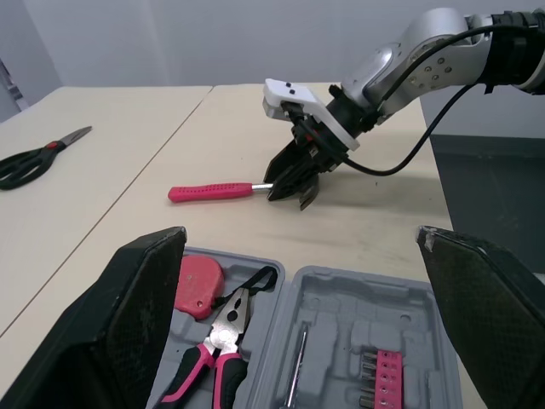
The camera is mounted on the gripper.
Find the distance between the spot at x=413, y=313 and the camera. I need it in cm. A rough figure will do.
26 centimeters
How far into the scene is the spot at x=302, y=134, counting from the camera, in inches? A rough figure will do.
13 inches
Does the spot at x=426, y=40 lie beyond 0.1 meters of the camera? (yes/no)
Yes
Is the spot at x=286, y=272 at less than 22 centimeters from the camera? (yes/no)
No
